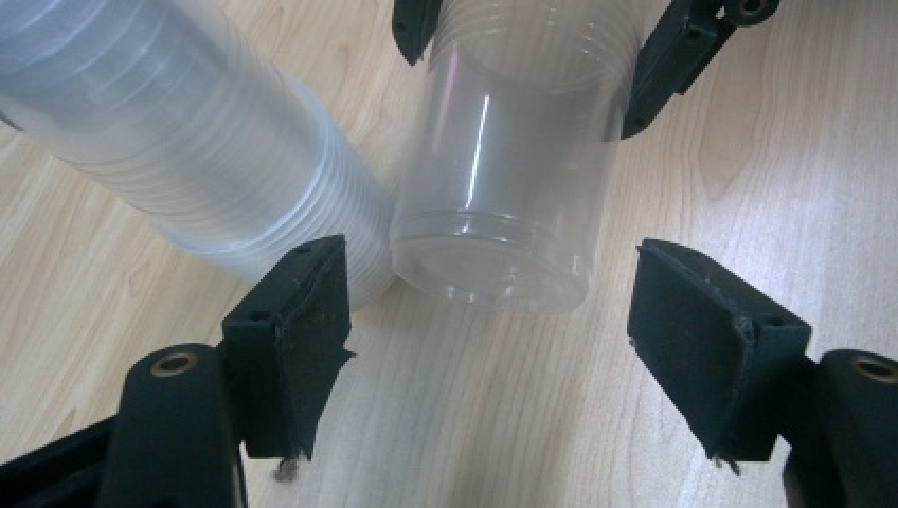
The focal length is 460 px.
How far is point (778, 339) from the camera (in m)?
0.07
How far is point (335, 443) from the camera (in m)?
0.21
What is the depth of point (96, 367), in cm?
24.7
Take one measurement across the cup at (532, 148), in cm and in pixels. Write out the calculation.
Actual size ≈ 4.8 cm
Endpoints: (421, 125), (610, 164)
Size in the image = √((610 - 421)² + (164 - 125)²) = 193 px
